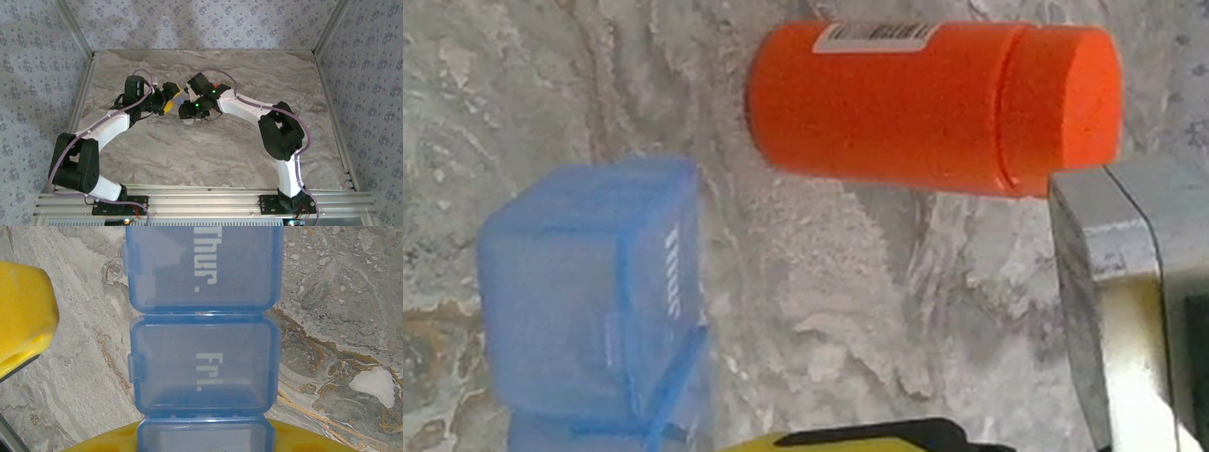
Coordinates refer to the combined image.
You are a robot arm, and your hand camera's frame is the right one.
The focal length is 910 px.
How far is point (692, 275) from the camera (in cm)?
14.0
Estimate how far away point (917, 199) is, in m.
0.399
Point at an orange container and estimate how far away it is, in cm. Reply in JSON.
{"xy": [931, 102], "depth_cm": 26.0}
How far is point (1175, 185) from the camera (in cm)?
13.7
